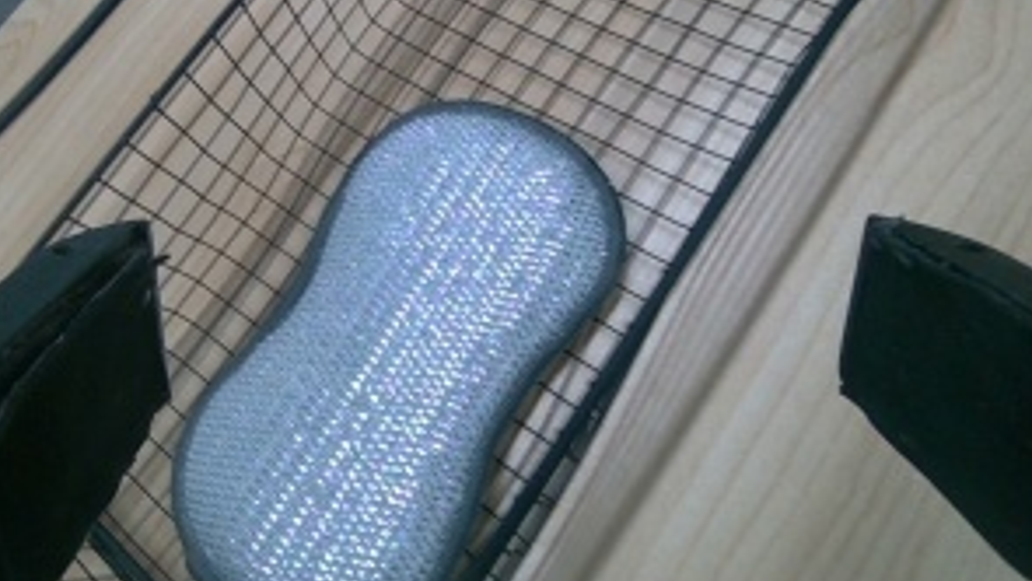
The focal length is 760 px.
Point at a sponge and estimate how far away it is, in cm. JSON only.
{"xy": [407, 355], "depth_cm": 22.7}
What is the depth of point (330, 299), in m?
0.238
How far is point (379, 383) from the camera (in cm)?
22.5
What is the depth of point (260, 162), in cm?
30.6
